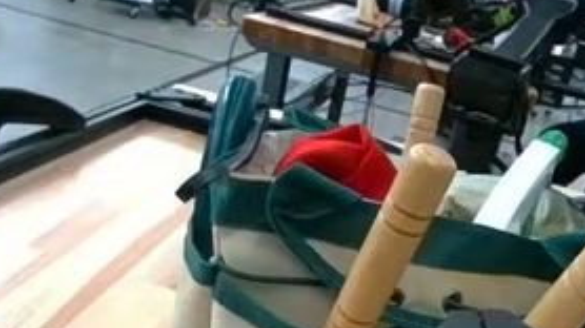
How far does the spot at (503,303) lie from the point of view of this shot?
A. 25.0cm B. 36.1cm C. 17.3cm
A
Quick one: depth of the spot at (390,240)?
A. 23.7cm B. 38.3cm
A
Camera-wise, the spot at (93,45) or the spot at (499,152), which is closer?
A. the spot at (499,152) B. the spot at (93,45)
A
how far the spot at (499,152) from the spot at (390,240)
A. 105.7cm B. 434.2cm C. 214.3cm D. 52.2cm
D
